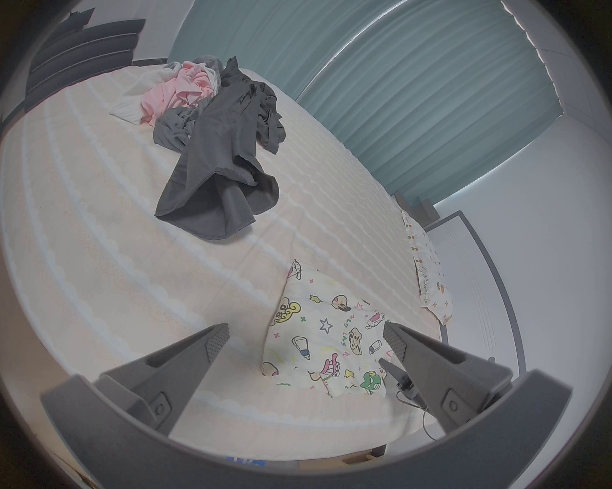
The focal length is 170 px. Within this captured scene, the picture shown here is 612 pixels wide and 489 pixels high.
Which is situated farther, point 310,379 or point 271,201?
point 271,201

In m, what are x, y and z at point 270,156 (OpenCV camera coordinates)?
(-0.095, -0.245, 0.418)

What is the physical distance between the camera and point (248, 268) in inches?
9.63

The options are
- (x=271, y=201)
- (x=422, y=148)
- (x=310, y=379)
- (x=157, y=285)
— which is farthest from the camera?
(x=422, y=148)

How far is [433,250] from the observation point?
1.035 m

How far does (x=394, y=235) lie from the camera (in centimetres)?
80.4

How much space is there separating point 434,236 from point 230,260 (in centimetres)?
161.7

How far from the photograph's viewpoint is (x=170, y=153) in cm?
22.8

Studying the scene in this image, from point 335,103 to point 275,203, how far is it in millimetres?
1367

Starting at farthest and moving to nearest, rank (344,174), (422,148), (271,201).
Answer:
(422,148)
(344,174)
(271,201)

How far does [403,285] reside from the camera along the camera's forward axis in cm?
59.8

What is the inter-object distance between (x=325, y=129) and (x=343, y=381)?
131.4cm

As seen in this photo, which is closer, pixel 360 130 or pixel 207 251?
pixel 207 251

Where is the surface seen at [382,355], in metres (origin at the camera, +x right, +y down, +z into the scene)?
(0.159, 0.226, 0.278)

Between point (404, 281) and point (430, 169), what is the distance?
1339 millimetres

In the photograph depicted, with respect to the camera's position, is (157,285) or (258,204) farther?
(258,204)

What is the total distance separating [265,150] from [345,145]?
122.9cm

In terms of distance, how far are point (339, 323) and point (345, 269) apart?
16.4 cm

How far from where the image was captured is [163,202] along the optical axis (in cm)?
19.3

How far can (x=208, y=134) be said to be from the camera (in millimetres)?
215

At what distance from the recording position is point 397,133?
3.743 ft

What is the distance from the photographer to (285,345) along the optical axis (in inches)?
7.57

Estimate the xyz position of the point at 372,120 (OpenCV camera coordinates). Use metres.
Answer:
(0.566, -1.045, 1.125)
